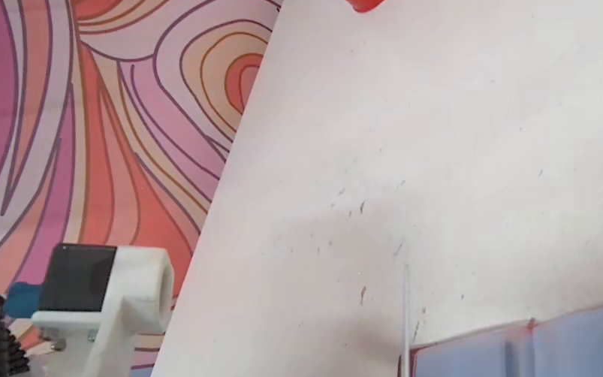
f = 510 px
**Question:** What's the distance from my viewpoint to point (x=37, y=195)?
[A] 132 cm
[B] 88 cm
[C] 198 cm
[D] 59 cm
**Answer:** D

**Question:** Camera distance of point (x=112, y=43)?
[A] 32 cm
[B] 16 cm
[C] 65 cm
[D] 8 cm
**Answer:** C

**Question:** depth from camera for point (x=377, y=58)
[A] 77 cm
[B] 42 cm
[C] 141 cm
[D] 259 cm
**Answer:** B

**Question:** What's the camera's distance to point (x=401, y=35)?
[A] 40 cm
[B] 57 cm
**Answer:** A

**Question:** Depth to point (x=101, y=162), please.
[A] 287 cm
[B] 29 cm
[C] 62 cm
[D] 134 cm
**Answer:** C

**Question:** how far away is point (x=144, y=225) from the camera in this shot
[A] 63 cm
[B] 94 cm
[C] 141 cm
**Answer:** A

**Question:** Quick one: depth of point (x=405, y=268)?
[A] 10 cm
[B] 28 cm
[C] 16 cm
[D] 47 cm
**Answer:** B

